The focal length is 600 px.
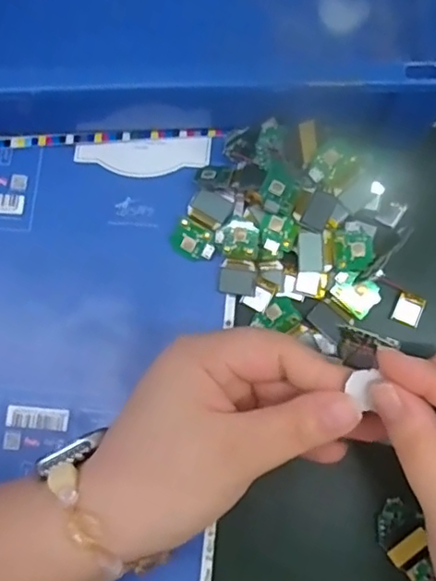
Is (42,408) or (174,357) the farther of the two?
(42,408)

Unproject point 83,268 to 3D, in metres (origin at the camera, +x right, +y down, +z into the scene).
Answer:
(-0.073, -0.012, 0.334)

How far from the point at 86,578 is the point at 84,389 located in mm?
104

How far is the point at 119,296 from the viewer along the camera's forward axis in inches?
12.93

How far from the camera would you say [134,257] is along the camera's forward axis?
33.0cm

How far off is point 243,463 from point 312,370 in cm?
4.4

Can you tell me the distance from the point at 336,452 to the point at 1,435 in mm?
178

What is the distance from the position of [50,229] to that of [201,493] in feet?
0.59

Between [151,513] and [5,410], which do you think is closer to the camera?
[151,513]

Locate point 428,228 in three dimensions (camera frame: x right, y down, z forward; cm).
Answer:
(11.6, -3.4, 32.3)

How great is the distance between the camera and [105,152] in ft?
1.14

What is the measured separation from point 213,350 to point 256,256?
85 mm

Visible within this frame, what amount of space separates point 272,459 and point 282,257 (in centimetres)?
11.9

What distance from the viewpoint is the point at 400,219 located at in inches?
12.62

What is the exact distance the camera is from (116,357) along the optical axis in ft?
1.06

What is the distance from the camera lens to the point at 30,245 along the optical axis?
13.39 inches

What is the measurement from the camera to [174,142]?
0.34 metres

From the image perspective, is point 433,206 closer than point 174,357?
No

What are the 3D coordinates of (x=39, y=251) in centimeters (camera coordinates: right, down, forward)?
(-9.8, -2.2, 34.0)

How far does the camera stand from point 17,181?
0.35m

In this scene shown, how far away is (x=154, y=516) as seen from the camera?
9.15 inches
